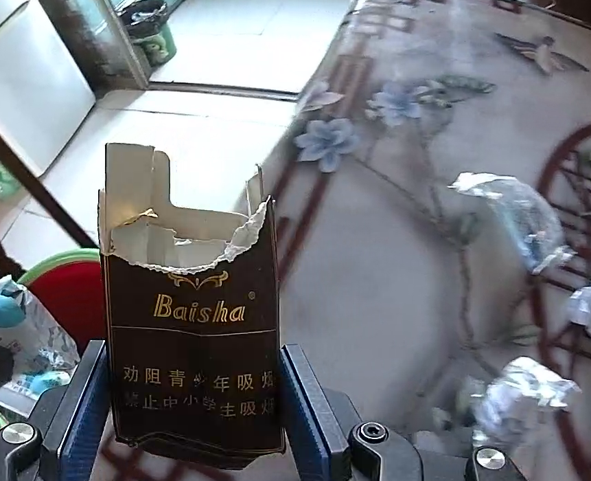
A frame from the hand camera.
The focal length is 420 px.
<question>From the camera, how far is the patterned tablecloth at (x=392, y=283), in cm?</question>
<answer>Approx. 30.4 cm.</answer>
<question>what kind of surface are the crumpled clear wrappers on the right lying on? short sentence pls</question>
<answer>They're lying on a greyish cover printed with flowers and birds.</answer>
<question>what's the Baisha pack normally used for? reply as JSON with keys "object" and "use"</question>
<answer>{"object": "Baisha cigarette pack", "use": "holding cigarettes"}</answer>
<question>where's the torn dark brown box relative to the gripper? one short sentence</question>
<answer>The torn dark brown box is held between the gripper's two fingers.</answer>
